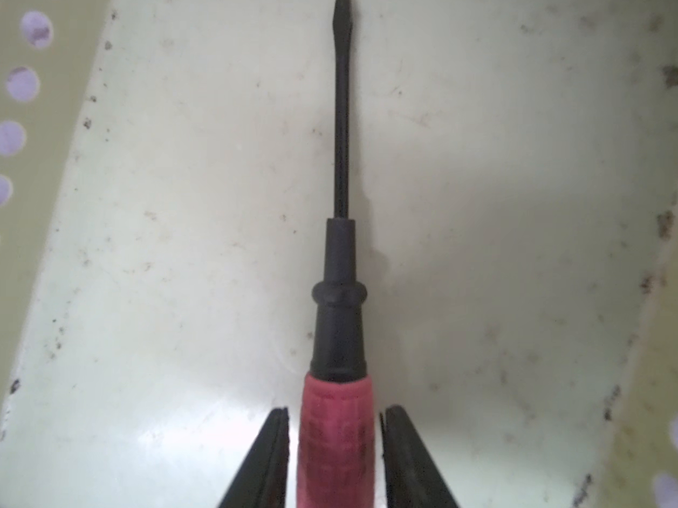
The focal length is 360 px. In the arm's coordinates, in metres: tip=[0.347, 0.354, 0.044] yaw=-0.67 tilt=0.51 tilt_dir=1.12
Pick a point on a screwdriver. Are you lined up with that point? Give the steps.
Screwdriver: pixel (336, 459)
Going straight down, the gripper lands at: (333, 426)
Offset right in the picture ≈ 0.002 m
Offset up in the picture ≈ -0.004 m
Picture right, in the arm's axes = (cos(yaw), sin(yaw)) = (cos(-0.67), sin(-0.67)) = (0.784, -0.621)
Picture up, in the arm's axes = (-sin(yaw), cos(yaw)) = (0.621, 0.784)
Move = offset right × picture right + offset up × picture up = 0.002 × (0.784, -0.621) + (-0.004) × (0.621, 0.784) = (-0.001, -0.004) m
Goal = tip + move = (0.347, 0.354) + (-0.001, -0.004) = (0.346, 0.350) m
Distance to move = √((-0.001)² + (-0.004)²) = 0.004 m
Lined up (within 0.02 m)? 0.004 < 0.02, so yes
